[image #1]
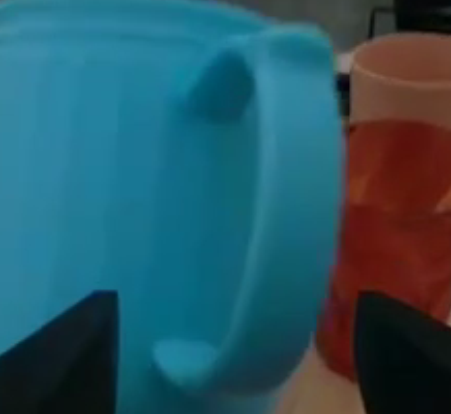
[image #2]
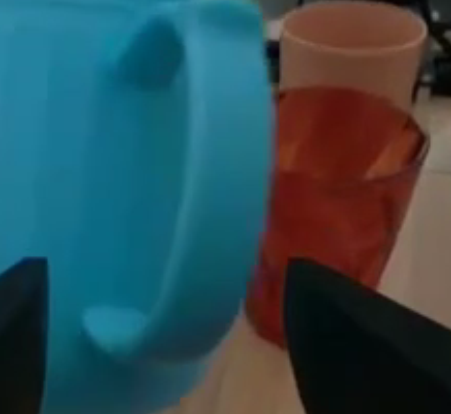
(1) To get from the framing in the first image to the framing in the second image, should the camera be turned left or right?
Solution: Right
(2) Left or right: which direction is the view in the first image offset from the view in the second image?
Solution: Left
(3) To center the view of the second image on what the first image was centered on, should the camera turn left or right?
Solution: Left
